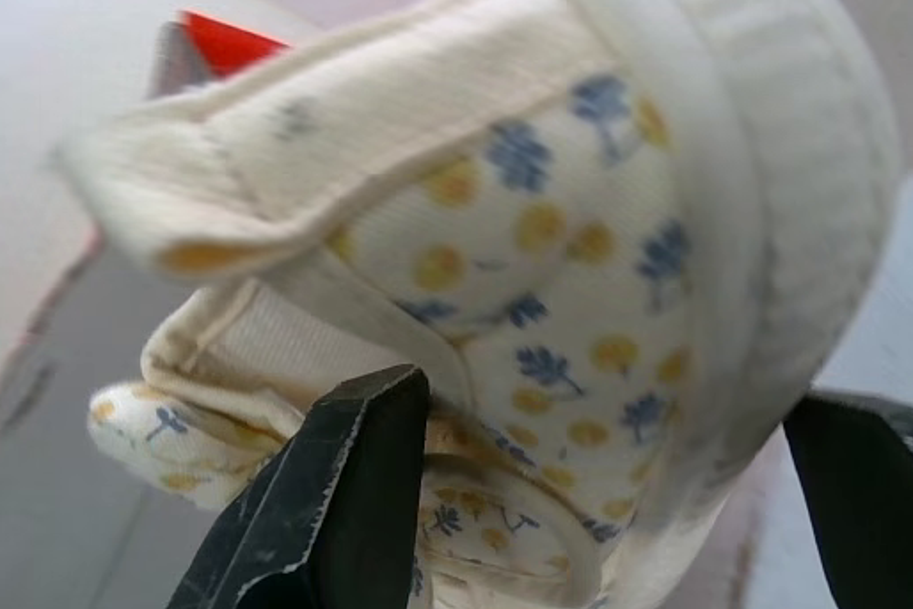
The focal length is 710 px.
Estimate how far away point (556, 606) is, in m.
0.127
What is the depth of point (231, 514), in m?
0.067
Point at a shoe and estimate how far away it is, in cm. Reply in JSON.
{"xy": [588, 185], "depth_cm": 6.8}
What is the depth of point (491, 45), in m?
0.066
